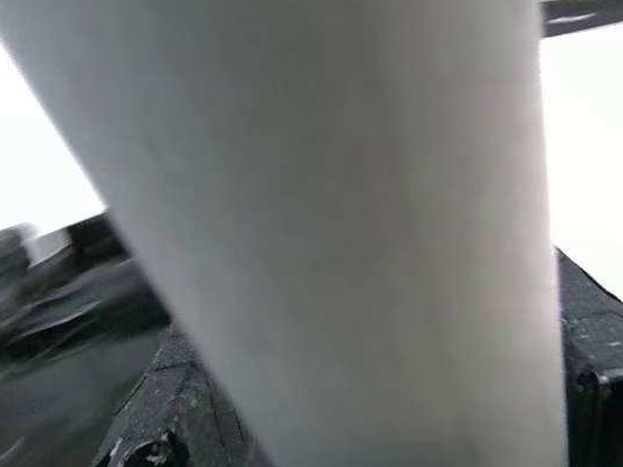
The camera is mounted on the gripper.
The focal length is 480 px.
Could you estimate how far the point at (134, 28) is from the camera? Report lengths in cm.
4

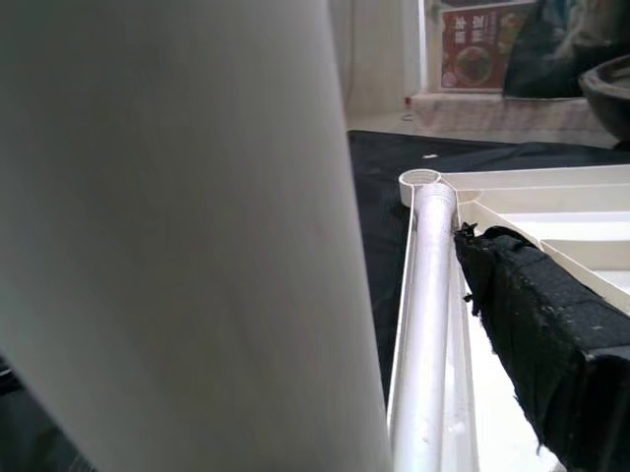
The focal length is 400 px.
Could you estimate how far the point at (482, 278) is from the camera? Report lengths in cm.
9

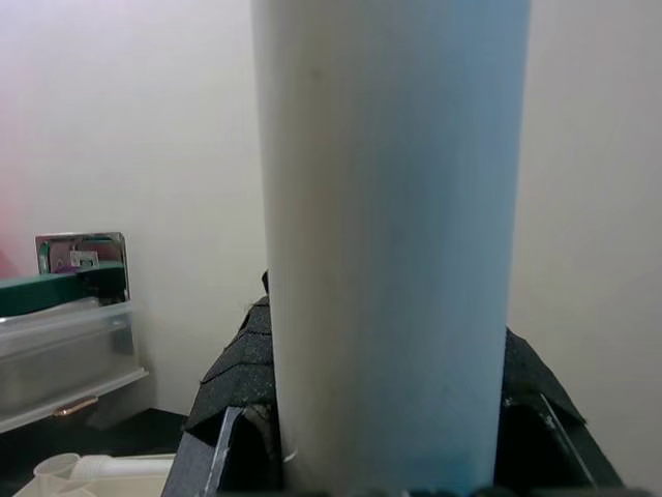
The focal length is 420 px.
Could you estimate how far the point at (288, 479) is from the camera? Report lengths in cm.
6

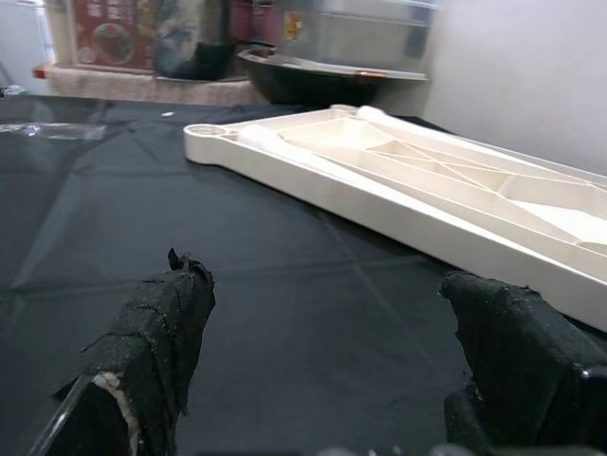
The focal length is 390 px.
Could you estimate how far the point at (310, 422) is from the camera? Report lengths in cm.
18

